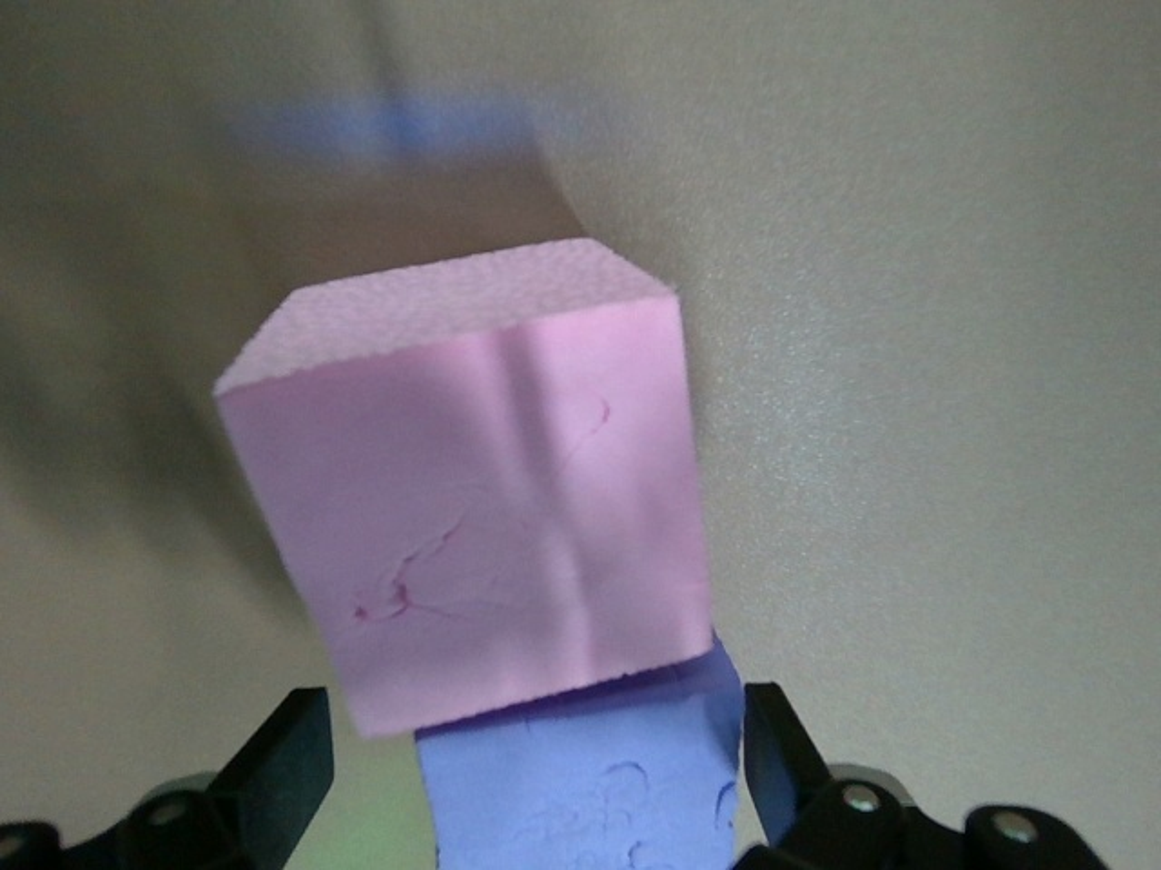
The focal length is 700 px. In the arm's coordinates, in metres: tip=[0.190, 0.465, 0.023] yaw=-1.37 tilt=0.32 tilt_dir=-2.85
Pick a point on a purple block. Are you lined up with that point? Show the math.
Purple block: pixel (590, 791)
Spot straight below the gripper: (538, 693)
Gap right in the picture ≈ 0.010 m
Gap up in the picture ≈ 0.009 m (measured parallel to the ground, though from here the point appears below the landing spot)
Picture right, in the arm's axes = (cos(yaw), sin(yaw)) = (cos(-1.37), sin(-1.37)) = (0.199, -0.980)
Picture up, in the arm's axes = (-sin(yaw), cos(yaw)) = (0.980, 0.199)
Move = gap right * picture right + gap up * picture up = 0.010 * (0.199, -0.980) + 0.009 * (0.980, 0.199) = (0.011, -0.008) m
Target = tip + move = (0.190, 0.465) + (0.011, -0.008) = (0.201, 0.457) m
Distance to move = sqrt(0.011^2 + (-0.008)^2) = 0.014 m
Lined up (within 0.02 m)? 0.014 < 0.02, so yes
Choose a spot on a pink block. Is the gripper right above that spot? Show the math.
Pink block: pixel (476, 508)
Spot straight below the gripper: (538, 693)
Gap right in the picture ≈ -0.006 m
Gap up in the picture ≈ 0.072 m
Picture right, in the arm's axes = (cos(yaw), sin(yaw)) = (cos(-1.37), sin(-1.37)) = (0.199, -0.980)
Picture up, in the arm's axes = (-sin(yaw), cos(yaw)) = (0.980, 0.199)
Move = gap right * picture right + gap up * picture up = -0.006 * (0.199, -0.980) + 0.072 * (0.980, 0.199) = (0.069, 0.020) m
Target = tip + move = (0.190, 0.465) + (0.069, 0.020) = (0.259, 0.485) m
Distance to move = sqrt(0.069^2 + 0.020^2) = 0.072 m
Lined up (within 0.02 m)? 0.072 >= 0.02, so no
